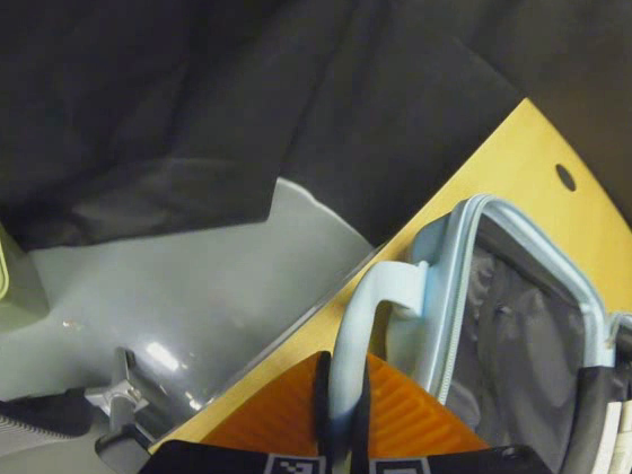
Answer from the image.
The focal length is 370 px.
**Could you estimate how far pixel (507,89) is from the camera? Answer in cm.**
53.8

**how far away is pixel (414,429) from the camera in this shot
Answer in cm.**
8.7

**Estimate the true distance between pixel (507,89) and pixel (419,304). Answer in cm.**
57.8

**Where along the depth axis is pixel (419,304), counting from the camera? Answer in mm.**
176

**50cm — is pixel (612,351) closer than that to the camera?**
yes

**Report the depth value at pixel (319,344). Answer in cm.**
20.1

